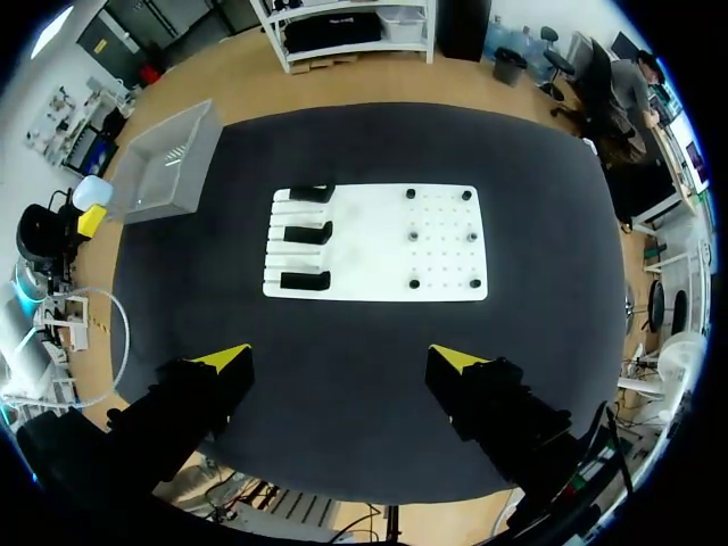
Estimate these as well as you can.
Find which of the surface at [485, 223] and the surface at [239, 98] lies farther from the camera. The surface at [239, 98].
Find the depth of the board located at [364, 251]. 12.0 in.
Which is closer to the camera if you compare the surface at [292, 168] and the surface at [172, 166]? The surface at [292, 168].
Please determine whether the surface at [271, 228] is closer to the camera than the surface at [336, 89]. Yes.
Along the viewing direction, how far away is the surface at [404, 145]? 13.1 in.
